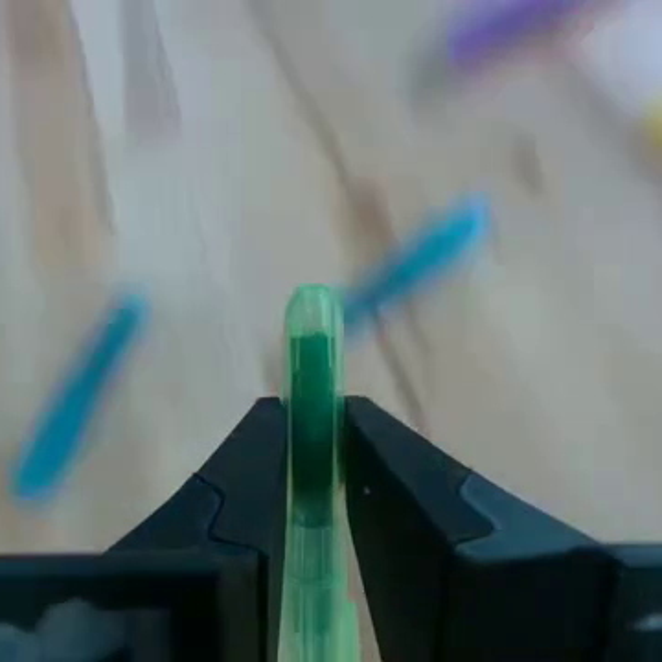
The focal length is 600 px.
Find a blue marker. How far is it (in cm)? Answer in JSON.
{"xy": [59, 433], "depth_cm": 22.1}
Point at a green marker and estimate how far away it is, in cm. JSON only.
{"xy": [320, 637], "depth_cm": 10.5}
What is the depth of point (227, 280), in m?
0.24
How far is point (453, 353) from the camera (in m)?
0.21
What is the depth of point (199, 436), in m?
0.21
